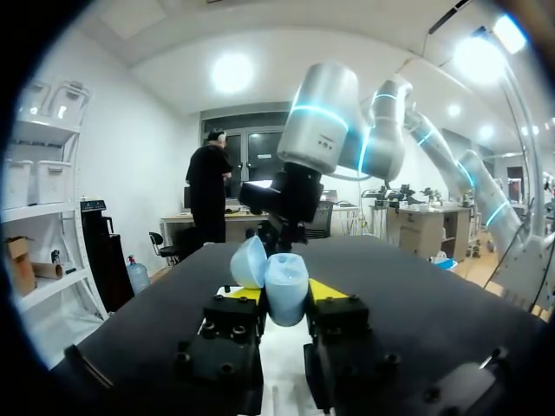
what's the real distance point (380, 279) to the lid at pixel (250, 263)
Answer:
It's about 12.5 inches.
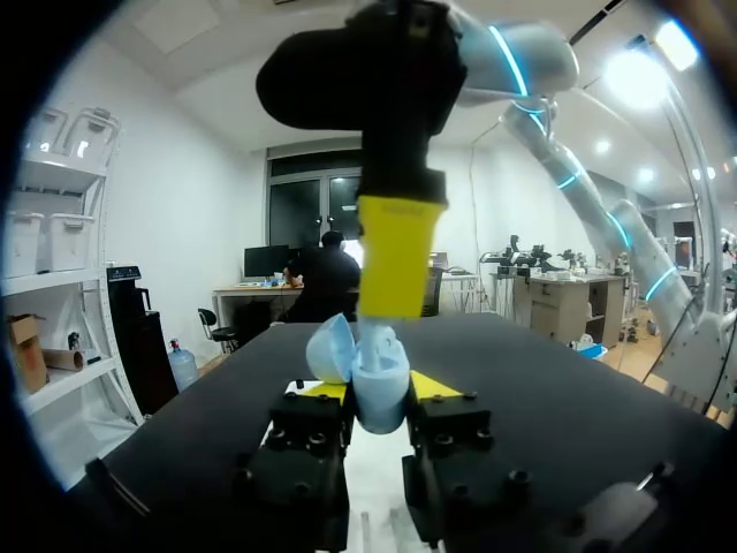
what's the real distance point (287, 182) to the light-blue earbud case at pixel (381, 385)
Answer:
It's about 129.4 inches.
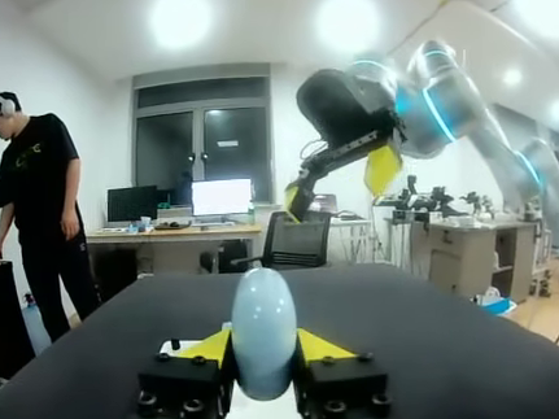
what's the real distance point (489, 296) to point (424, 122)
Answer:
It's about 60.7 inches.
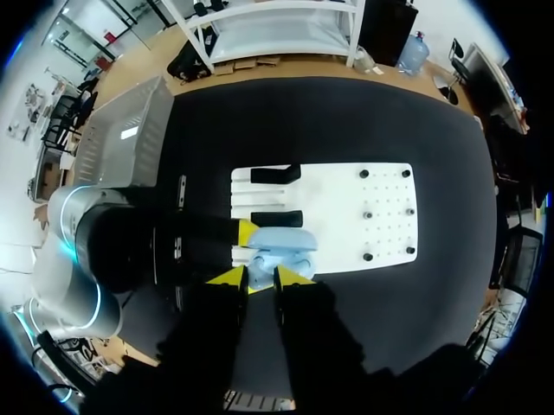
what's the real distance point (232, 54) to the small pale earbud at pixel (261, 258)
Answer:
It's about 61.6 inches.
